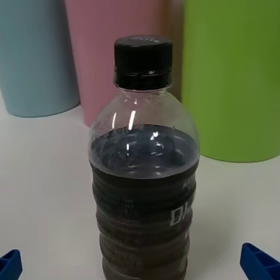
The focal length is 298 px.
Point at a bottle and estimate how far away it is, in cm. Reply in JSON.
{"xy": [145, 177], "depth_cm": 16.0}
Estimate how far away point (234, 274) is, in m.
0.243
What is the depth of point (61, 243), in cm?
28.1
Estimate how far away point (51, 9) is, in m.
0.457
